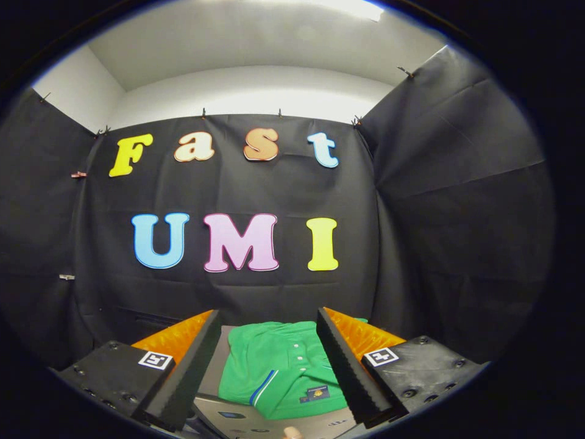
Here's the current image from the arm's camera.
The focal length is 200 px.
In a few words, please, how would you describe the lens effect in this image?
Strong fisheye distortion with dark corners
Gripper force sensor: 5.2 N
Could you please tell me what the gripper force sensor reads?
The gripper force sensor reads 5.2 N.
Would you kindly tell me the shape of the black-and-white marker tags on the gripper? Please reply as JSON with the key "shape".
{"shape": "square"}
Depth comparison between the surface at (131, 182) and the surface at (348, 100): which is farther?
the surface at (348, 100)
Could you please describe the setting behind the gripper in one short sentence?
It is an indoor space enclosed by hanging black fabric, with a pale wall and ceiling above.
Camera-to-white wall at (251, 91) range? Round it.
~1.53 m
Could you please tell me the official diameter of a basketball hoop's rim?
A regulation basketball rim is 18 inches (about 46 cm) in diameter.
